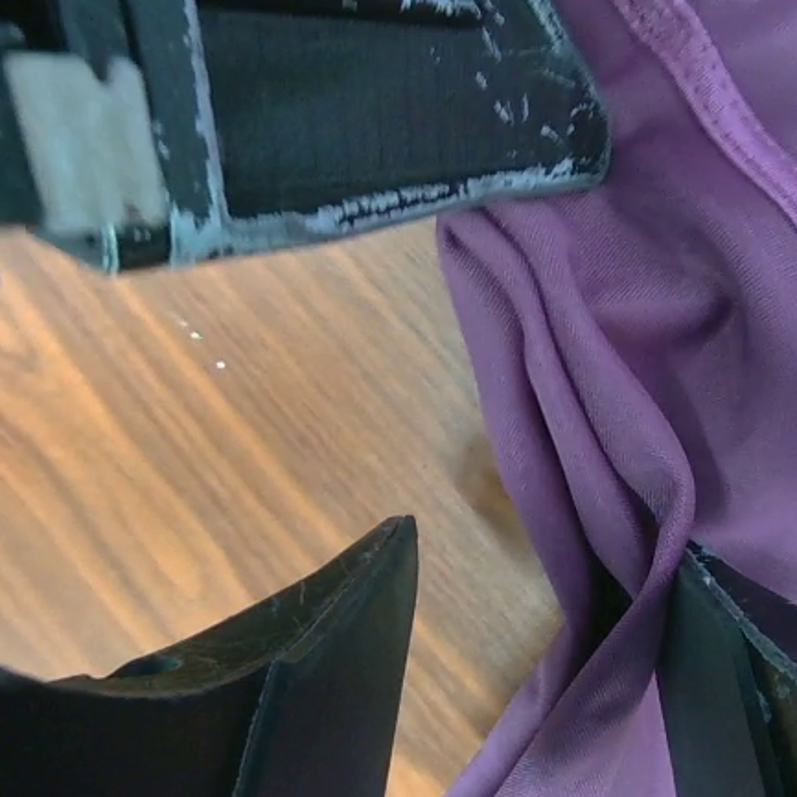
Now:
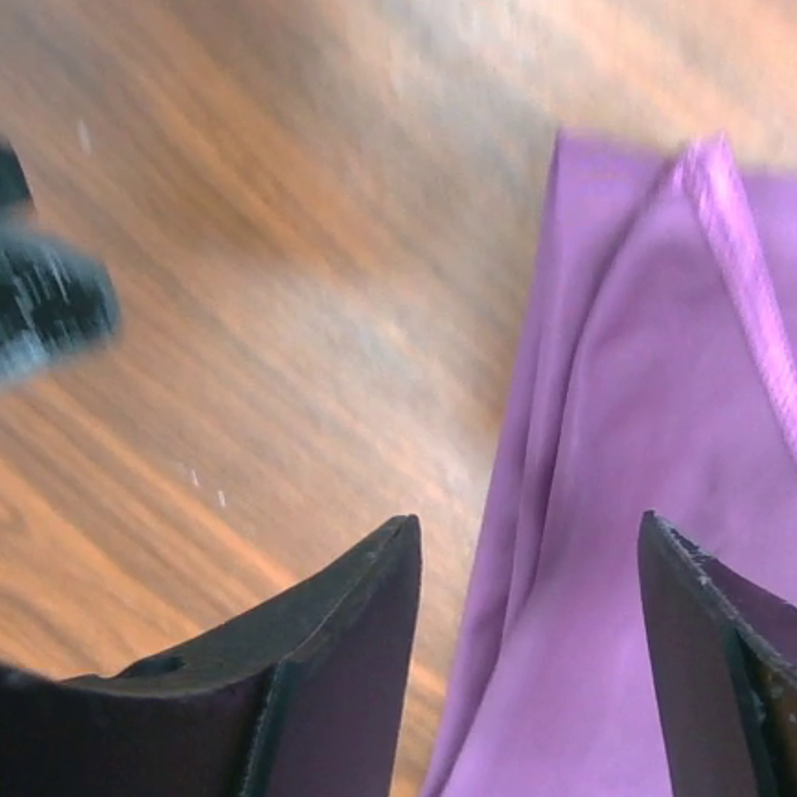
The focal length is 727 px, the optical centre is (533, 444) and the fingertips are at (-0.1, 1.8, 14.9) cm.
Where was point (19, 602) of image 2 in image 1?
[32, 447]
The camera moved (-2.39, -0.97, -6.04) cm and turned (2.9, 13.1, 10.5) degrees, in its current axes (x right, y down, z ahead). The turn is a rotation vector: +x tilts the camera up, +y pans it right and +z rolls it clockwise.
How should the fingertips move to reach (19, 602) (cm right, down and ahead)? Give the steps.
Match in image 1: (32, 447)
Lens distortion: small
Corrected for the turn = (32, 447) rotated by (-2.9, -13.1, -10.5) degrees = (-252, 618)
Disparity in x = -252 - 19 = -271 px
Pixels from centre = -252 - 533 = -785 px
Depth = (focal length * move right - pixels from centre * move ahead) / disparity = (727 * (-2.39) - (-785) * (-6.04)) / (-271) = (-1737.53 - 4741.4) / (-271) = -6478.93 / (-271) = 23.9 cm
Right of the camera ~ -17.2 cm
Down from the camera ~ 5.3 cm
From the fingertips = (right, down, depth) - fingertips = (-17.2, 5.3, 23.9) - (-0.1, 1.8, 14.9) = (-17.1, 3.5, 9.0) cm
Between the fingers? no
